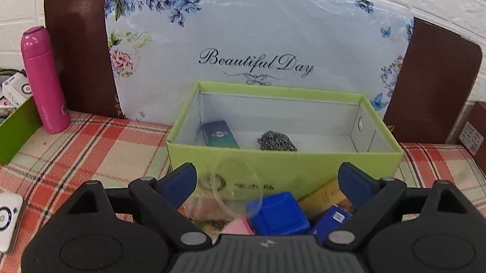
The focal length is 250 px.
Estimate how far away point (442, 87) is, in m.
0.400
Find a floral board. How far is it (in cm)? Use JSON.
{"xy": [257, 45], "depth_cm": 35.7}
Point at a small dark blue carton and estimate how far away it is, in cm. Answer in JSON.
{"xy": [220, 134], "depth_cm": 39.3}
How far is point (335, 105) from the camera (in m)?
0.409
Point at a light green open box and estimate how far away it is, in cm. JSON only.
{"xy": [372, 163], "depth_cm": 27.1}
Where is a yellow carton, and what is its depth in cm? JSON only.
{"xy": [324, 196], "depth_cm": 27.5}
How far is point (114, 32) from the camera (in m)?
0.328
